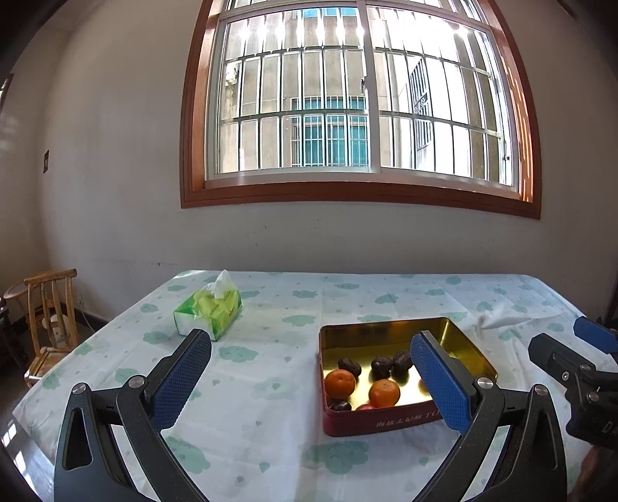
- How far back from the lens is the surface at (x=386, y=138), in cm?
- About 88.7 centimeters
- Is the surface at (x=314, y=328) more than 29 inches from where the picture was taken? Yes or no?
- No
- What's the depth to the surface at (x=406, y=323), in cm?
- About 37.3 centimeters
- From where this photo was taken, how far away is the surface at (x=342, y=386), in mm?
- About 268 millimeters
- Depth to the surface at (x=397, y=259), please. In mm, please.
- About 800 millimeters
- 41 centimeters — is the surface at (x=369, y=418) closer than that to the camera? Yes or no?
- Yes
